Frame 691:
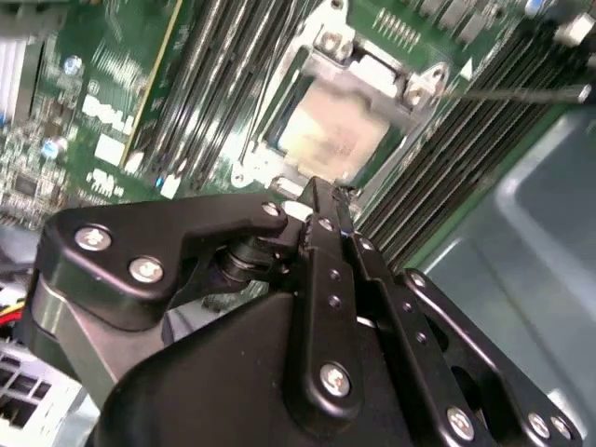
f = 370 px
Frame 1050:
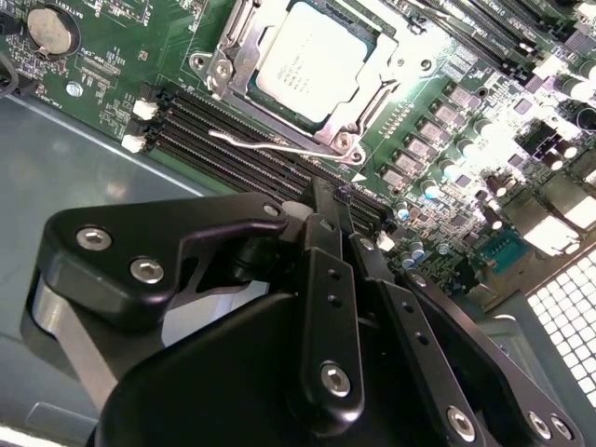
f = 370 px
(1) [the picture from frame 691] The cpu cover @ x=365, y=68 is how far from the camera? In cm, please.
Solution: 16.4 cm.
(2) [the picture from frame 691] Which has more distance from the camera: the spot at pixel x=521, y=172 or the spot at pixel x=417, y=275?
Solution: The spot at pixel x=521, y=172.
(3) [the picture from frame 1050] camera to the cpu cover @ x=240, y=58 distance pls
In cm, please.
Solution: 17.1 cm.
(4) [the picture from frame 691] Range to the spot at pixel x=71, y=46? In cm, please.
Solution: 16.7 cm.
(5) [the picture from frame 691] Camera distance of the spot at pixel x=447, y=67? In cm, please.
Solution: 16.7 cm.
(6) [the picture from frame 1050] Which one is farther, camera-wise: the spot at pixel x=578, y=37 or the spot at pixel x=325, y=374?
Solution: The spot at pixel x=578, y=37.
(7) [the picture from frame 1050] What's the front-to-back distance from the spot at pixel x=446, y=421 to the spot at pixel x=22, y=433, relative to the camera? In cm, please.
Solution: 2.7 cm.
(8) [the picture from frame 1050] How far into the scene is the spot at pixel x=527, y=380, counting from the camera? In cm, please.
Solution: 9.1 cm.
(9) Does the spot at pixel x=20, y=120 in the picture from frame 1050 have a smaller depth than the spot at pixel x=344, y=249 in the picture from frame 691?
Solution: Nope.
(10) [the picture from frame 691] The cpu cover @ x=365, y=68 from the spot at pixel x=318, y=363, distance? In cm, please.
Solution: 13.9 cm.
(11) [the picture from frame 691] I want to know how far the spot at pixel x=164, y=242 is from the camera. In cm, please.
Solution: 7.7 cm.
